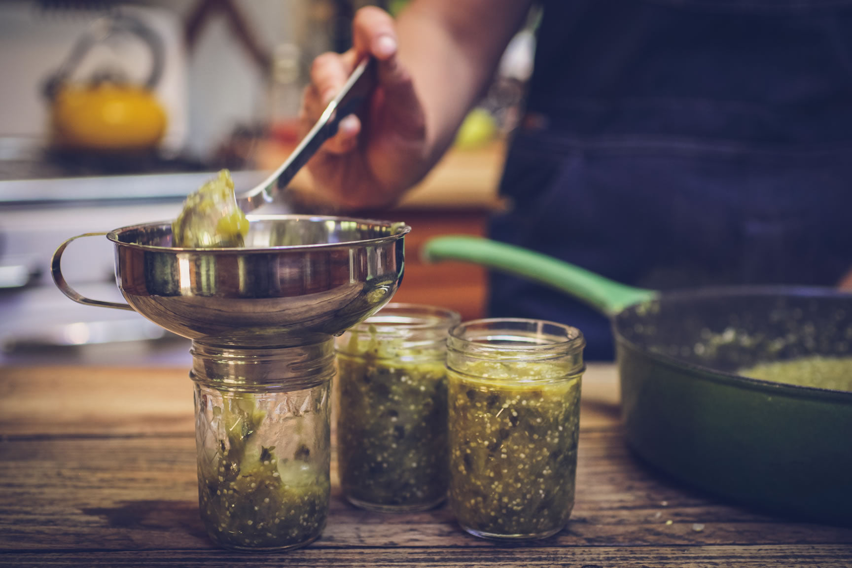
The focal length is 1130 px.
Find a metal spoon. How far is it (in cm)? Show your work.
Position in the image: (315, 136)
Edge pixels: (247, 211), (375, 63)
Size in the image = sqrt((375 - 247)**2 + (211 - 63)**2) = 196 px
Actual size ~ 11.1 cm
Depth = focal length * actual size / size in the image = 1130 * 11.1 / 196 = 64.0 cm
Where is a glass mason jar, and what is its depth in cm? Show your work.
Position in the image: (513, 426)
Edge pixels: (511, 538), (516, 320)
Size in the image = sqrt((516 - 511)**2 + (538 - 320)**2) = 218 px
Actual size ~ 11.1 cm
Depth = focal length * actual size / size in the image = 1130 * 11.1 / 218 = 57.5 cm
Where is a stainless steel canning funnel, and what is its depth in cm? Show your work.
Position in the image: (256, 279)
Edge pixels: (59, 287), (401, 271)
Size in the image = sqrt((401 - 59)**2 + (287 - 271)**2) = 342 px
Actual size ~ 16.0 cm
Depth = focal length * actual size / size in the image = 1130 * 16.0 / 342 = 52.9 cm
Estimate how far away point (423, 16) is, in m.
0.913
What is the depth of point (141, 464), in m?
0.671
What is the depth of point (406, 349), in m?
0.611
